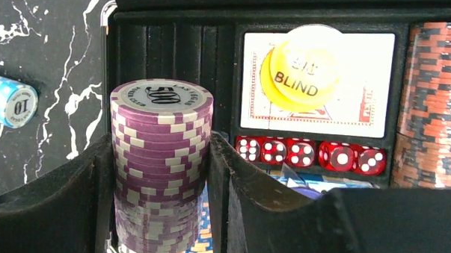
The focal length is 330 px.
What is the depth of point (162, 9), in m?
0.22
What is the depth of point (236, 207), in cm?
7.7
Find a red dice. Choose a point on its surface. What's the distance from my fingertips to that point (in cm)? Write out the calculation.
Where the fingertips would meet: pixel (160, 141), depth ≈ 14.9 cm
Red dice: pixel (336, 154), depth ≈ 21.1 cm
Forward = object depth - fingertip depth = 21.1 - 14.9 = 6.2 cm
Right of the fingertips ≈ 11.2 cm
Down from the fingertips ≈ 1.7 cm
Straight-line distance = √(forward² + right² + down²) = √(6.2² + 11.2² + 1.7²) = 12.9 cm
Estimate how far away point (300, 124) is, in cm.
21.7
